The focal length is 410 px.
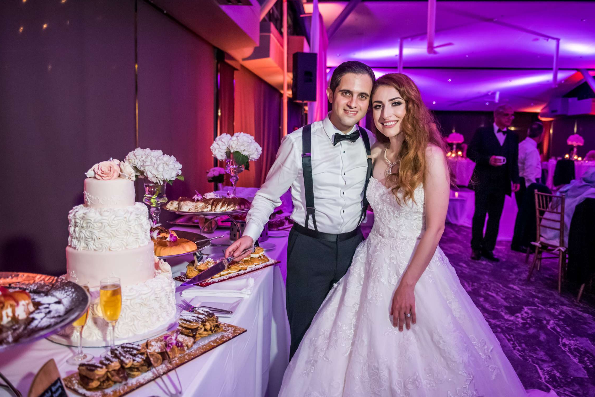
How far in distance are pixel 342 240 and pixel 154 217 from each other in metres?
0.98

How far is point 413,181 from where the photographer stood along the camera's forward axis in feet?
5.64

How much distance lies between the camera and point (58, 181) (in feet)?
9.88

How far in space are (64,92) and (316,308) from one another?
2.49 meters

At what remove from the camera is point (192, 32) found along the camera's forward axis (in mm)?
5045

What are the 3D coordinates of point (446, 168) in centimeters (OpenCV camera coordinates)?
(63, -13, 172)

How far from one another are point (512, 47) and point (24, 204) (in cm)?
1085

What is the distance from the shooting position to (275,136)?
35.1 feet

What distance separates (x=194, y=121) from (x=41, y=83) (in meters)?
2.59

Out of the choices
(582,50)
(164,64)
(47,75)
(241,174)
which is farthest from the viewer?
(582,50)

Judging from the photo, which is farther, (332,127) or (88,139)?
(88,139)

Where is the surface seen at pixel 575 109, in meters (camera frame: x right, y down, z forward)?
(10.80, -3.47, 15.78)

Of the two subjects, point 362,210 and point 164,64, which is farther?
point 164,64

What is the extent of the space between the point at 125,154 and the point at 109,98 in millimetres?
539

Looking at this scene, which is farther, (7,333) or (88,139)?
(88,139)

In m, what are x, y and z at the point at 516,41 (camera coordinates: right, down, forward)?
(5.14, -3.69, 9.54)

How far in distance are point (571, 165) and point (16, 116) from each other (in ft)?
34.7

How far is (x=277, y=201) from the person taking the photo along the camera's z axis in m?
2.15

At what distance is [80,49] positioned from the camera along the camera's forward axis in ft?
10.4

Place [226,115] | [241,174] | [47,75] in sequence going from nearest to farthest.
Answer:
[47,75], [226,115], [241,174]

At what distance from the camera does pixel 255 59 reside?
249 inches

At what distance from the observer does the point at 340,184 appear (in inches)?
79.1

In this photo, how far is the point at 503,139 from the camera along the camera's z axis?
5.12 m
